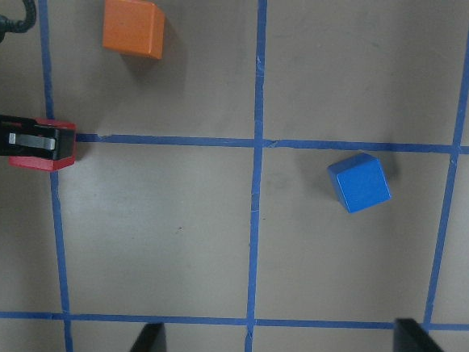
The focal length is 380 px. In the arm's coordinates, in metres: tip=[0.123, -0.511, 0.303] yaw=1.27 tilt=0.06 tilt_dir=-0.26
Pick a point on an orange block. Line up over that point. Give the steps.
Orange block: pixel (133, 22)
Going straight down, the gripper lands at: (259, 199)
Error right in the picture ≈ -0.122 m
Error up in the picture ≈ 0.192 m
Picture right, in the arm's axes = (cos(yaw), sin(yaw)) = (cos(1.27), sin(1.27)) = (0.296, 0.955)
Picture up, in the arm's axes = (-sin(yaw), cos(yaw)) = (-0.955, 0.296)
Move = error right × picture right + error up × picture up = -0.122 × (0.296, 0.955) + 0.192 × (-0.955, 0.296) = (-0.219, -0.060) m
Target = tip + move = (0.123, -0.511) + (-0.219, -0.060) = (-0.096, -0.571) m
Distance to move = √((-0.219)² + (-0.060)²) = 0.227 m
Already lined up (within 0.02 m)? 0.227 ≥ 0.02, so no
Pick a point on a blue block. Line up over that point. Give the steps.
Blue block: pixel (358, 178)
Going straight down, the gripper lands at: (259, 199)
Error right in the picture ≈ 0.107 m
Error up in the picture ≈ 0.030 m
Picture right, in the arm's axes = (cos(yaw), sin(yaw)) = (cos(1.27), sin(1.27)) = (0.296, 0.955)
Picture up, in the arm's axes = (-sin(yaw), cos(yaw)) = (-0.955, 0.296)
Move = error right × picture right + error up × picture up = 0.107 × (0.296, 0.955) + 0.030 × (-0.955, 0.296) = (0.003, 0.111) m
Target = tip + move = (0.123, -0.511) + (0.003, 0.111) = (0.126, -0.400) m
Distance to move = √(0.003² + 0.111²) = 0.111 m
Already lined up (within 0.02 m)? 0.111 ≥ 0.02, so no
